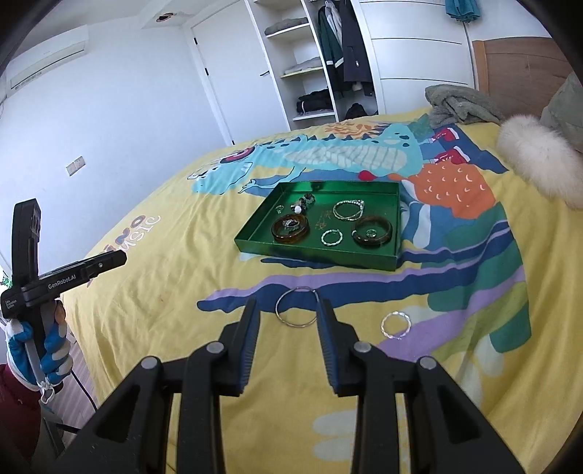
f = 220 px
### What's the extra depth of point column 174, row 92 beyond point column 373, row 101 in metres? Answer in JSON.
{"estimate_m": 0.293}

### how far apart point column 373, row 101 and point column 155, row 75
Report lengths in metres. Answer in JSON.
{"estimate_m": 2.089}

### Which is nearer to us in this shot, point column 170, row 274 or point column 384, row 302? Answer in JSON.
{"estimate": "point column 384, row 302"}

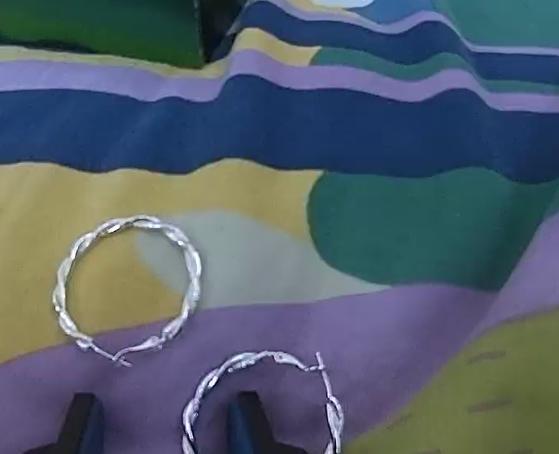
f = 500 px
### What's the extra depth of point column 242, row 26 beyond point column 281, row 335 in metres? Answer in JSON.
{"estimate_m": 0.058}

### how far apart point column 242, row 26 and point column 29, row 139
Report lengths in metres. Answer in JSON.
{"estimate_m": 0.085}

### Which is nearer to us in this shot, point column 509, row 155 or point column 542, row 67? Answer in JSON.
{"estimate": "point column 509, row 155"}

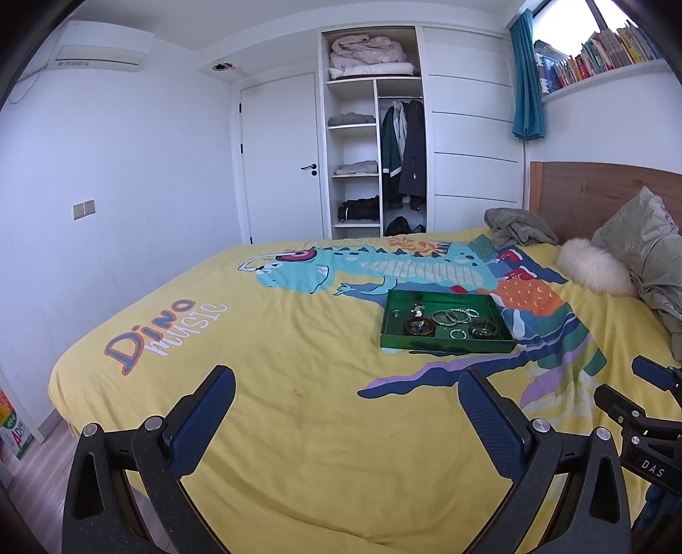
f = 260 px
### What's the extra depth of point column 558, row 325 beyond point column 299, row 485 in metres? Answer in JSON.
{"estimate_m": 0.206}

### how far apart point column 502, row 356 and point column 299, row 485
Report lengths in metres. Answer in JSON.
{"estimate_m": 0.458}

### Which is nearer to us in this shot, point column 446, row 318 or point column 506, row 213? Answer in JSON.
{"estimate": "point column 446, row 318"}

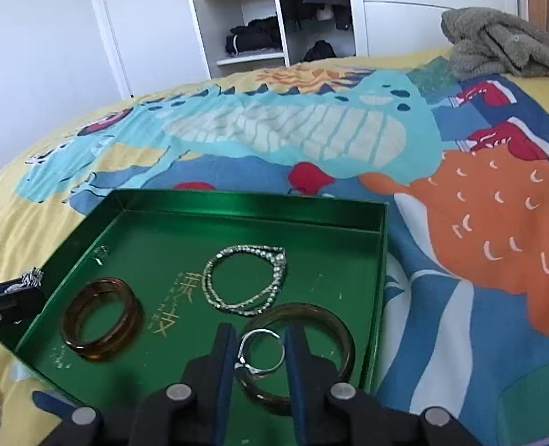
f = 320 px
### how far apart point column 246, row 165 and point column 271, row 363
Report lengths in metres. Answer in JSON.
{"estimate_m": 0.248}

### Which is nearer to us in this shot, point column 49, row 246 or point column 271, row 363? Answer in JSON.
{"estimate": "point column 271, row 363"}

